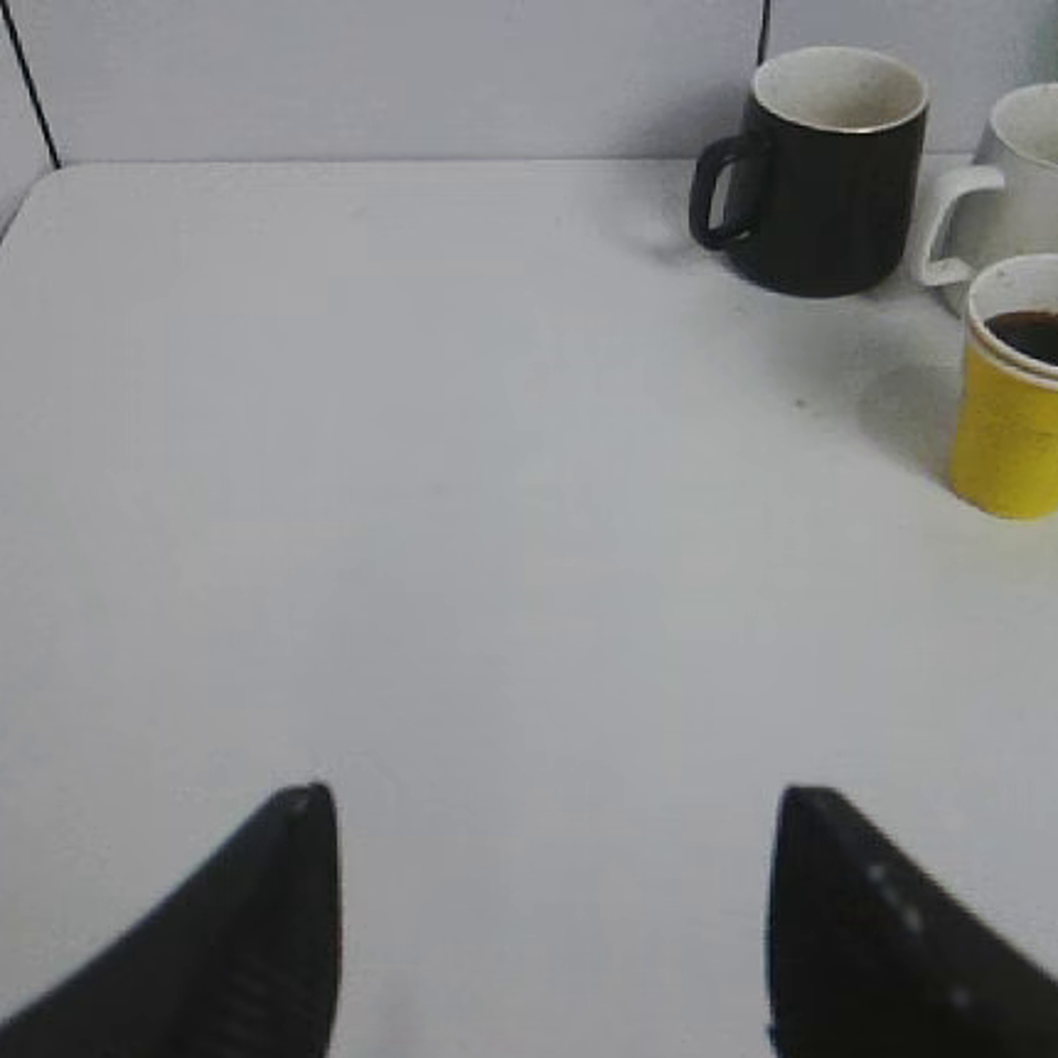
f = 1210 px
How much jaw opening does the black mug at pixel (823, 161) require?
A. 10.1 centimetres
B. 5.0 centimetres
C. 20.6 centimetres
A. 10.1 centimetres
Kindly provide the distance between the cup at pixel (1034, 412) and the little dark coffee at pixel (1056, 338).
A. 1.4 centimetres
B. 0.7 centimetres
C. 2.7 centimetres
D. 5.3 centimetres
D. 5.3 centimetres
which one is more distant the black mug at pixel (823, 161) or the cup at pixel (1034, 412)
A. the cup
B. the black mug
B. the black mug
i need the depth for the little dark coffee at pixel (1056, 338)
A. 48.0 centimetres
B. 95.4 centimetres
A. 48.0 centimetres
